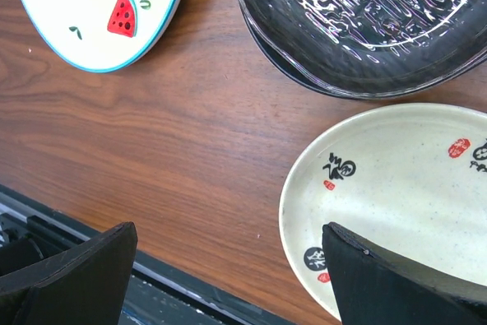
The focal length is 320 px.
Q1. In a top-bottom mirrored copy of this photo, which side shows the small cream glazed plate at (396, 173), right or left?
A1. Right

Q2. Does the right half of the photo contain more or less of the fruit-motif plate at (100, 29) than the left half?
A2. Less

Q3. Which half of the frame is the better place to drop a tool that must not touch the part of the dark plate at (364, 43), left or right?
A3. Left

